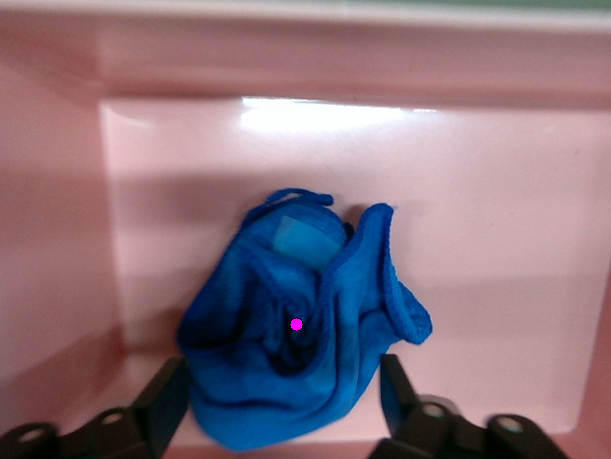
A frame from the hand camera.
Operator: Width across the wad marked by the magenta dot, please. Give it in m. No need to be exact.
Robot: 0.13 meters
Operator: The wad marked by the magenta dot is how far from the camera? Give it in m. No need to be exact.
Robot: 0.20 meters
